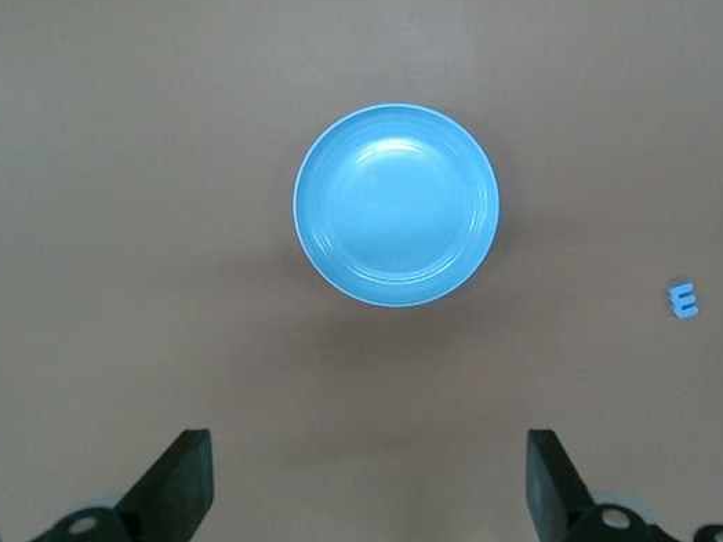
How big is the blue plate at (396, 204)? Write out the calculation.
Physical span ≈ 20.0 cm
Edge pixels: (293, 205), (500, 205)
Span in the image = 500 - 293 = 207 px
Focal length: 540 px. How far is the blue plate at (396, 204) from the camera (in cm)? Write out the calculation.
Distance = focal length * physical span / span in the image = 540 * 20.0 / 207 = 52.2 cm
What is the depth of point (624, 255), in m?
0.553
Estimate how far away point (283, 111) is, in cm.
51.9
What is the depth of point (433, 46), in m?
0.511
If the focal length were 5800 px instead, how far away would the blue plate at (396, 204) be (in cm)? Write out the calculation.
Distance = focal length * physical span / span in the image = 5800 * 20.0 / 207 = 560.4 cm
